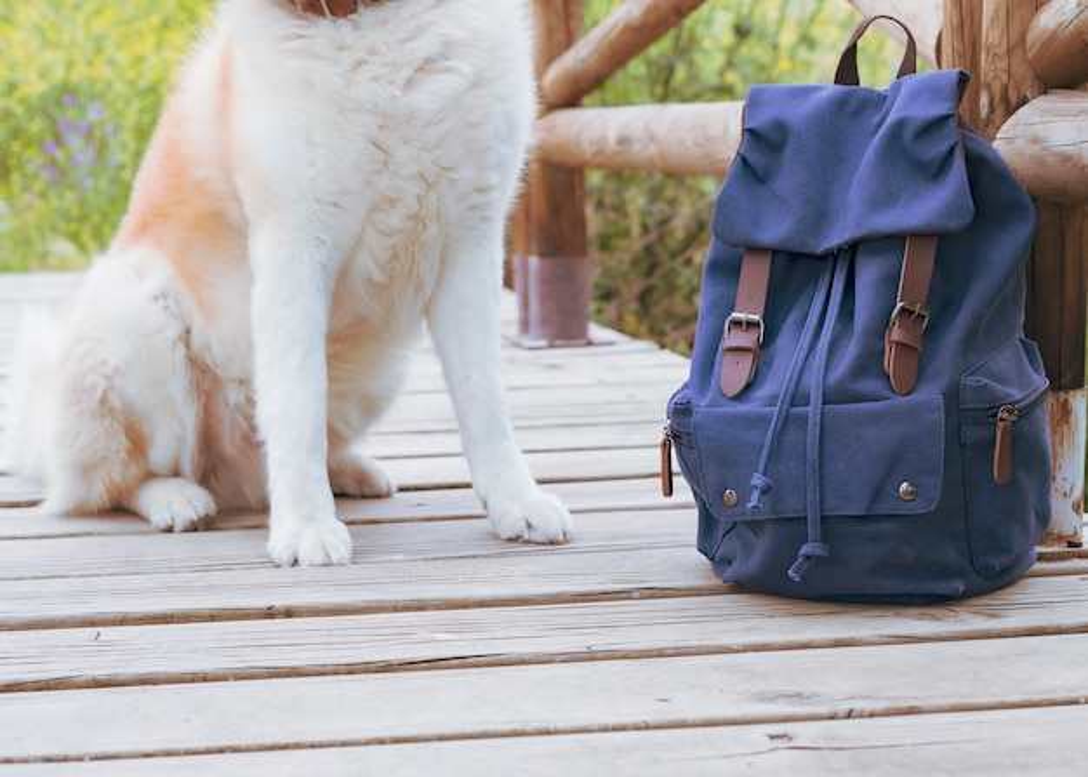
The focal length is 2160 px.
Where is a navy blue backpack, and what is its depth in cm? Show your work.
Location: (866, 353)
Endpoints: (866, 19), (866, 598)
Size in the image = 598 − 19 = 579 px
Physical size ≈ 45.0 cm
Depth = focal length × physical size ÷ size in the image = 2160 × 45.0 ÷ 579 = 167.9 cm
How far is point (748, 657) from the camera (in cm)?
159.1
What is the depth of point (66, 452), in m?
2.065
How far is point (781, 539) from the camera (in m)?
1.674
